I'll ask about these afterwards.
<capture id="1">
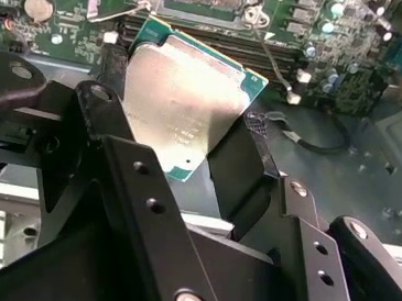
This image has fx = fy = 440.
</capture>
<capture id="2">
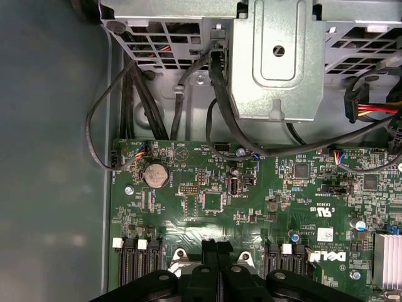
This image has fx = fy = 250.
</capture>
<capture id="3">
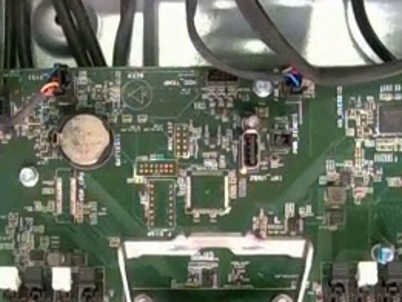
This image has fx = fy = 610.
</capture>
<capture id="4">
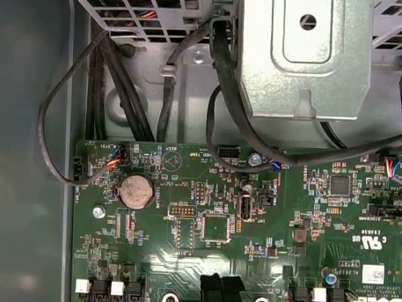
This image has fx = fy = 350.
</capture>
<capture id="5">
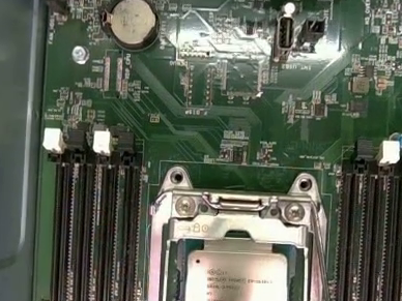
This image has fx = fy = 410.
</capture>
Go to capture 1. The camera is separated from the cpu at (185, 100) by 5.6 inches.
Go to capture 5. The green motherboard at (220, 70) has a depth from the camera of 7.2 inches.
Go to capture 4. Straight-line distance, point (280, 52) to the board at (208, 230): 4.8 inches.
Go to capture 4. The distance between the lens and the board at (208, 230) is 8.3 inches.
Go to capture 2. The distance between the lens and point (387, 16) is 5.1 inches.
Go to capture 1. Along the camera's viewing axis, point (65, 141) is 4.2 inches out.
